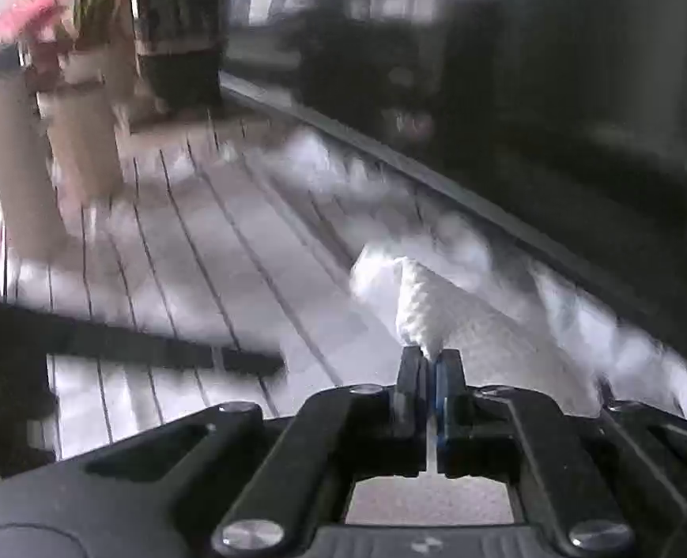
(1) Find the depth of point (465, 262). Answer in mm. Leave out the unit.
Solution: 412
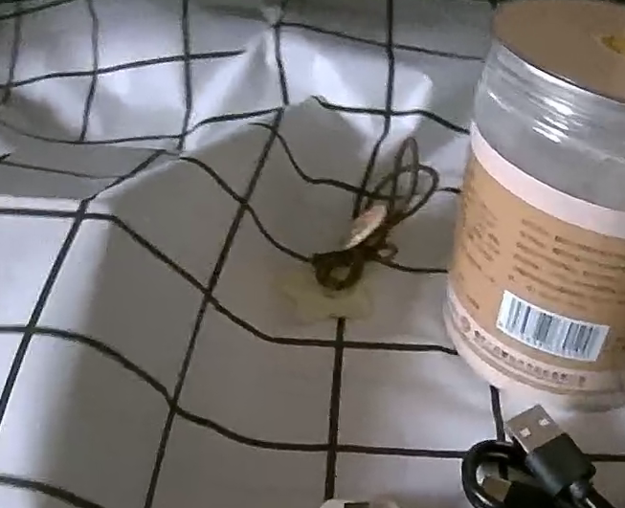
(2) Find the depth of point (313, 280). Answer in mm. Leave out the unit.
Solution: 235
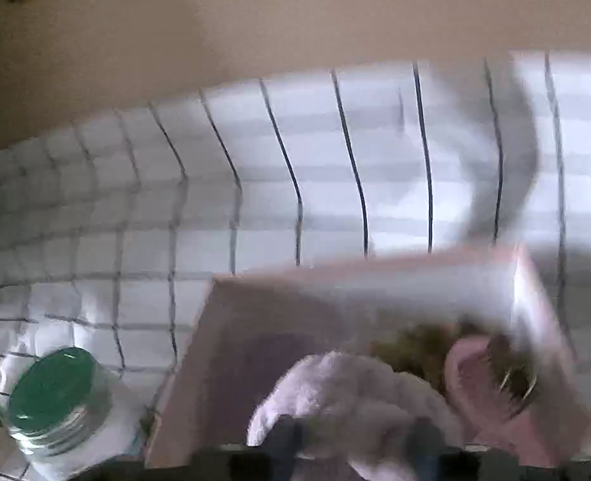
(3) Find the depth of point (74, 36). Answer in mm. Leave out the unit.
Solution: 342
